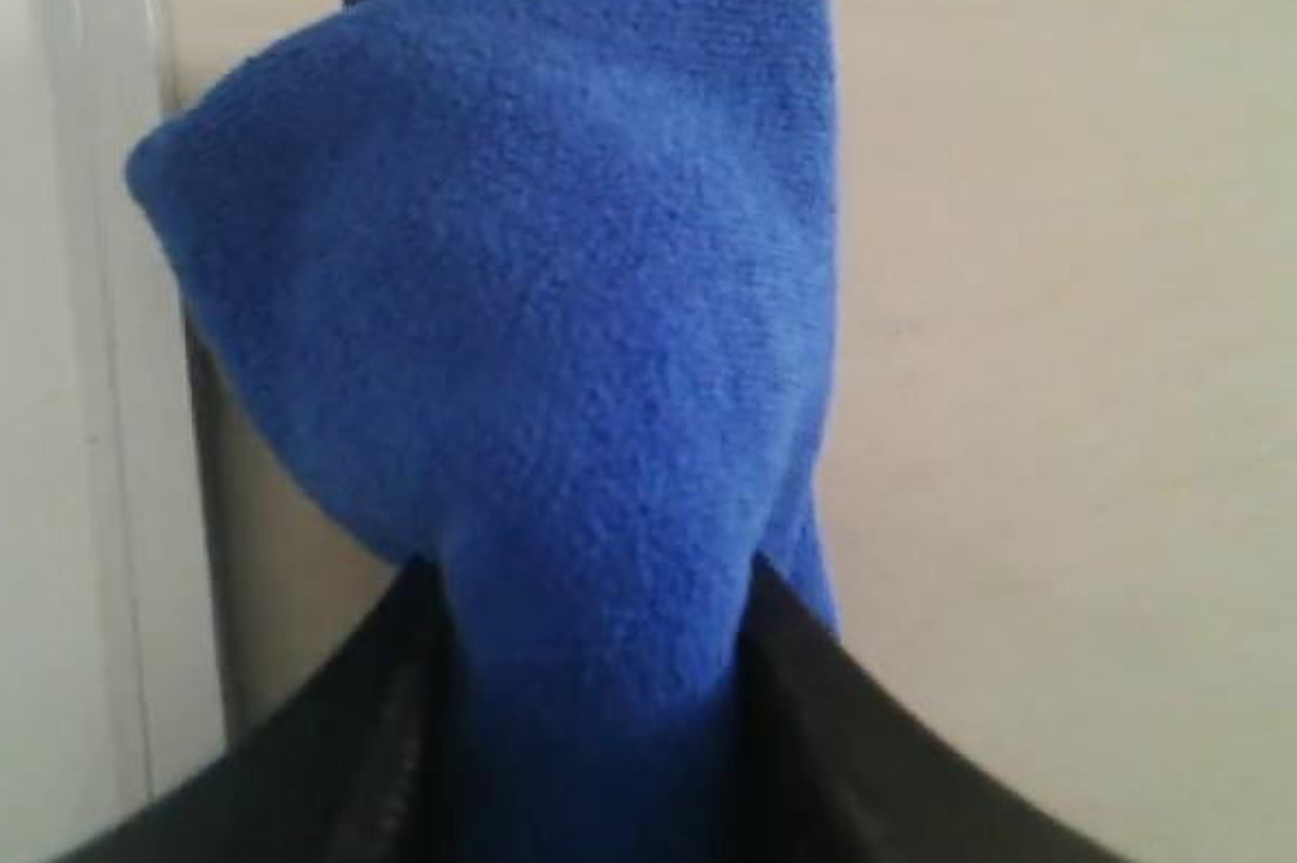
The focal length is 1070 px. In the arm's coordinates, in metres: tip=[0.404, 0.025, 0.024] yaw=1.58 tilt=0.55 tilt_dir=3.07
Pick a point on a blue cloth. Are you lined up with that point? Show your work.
Blue cloth: at (495, 234)
Where the gripper would land: (591, 630)
Gap right in the image ≈ -0.012 m
Gap up in the image ≈ 0.035 m
Image right, in the arm's axes = (cos(yaw), sin(yaw)) = (cos(1.58), sin(1.58)) = (-0.009, 1.000)
Image up, in the arm's axes = (-sin(yaw), cos(yaw)) = (-1.000, -0.009)
Move = gap right × image right + gap up × image up = -0.012 × (-0.009, 1.000) + 0.035 × (-1.000, -0.009) = (-0.035, -0.012) m
Goal = tip + move = (0.404, 0.025) + (-0.035, -0.012) = (0.369, 0.013) m
Length of the move = √((-0.035)² + (-0.012)²) = 0.037 m
Lined up (within 0.02 m)? 0.037 ≥ 0.02, so no
